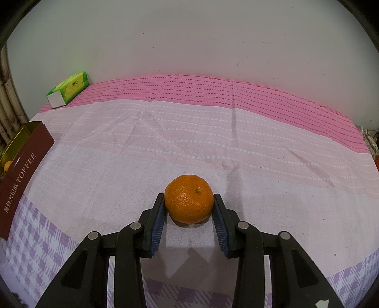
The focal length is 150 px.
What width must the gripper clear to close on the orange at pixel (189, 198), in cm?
3.8
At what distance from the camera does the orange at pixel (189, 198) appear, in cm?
10.2
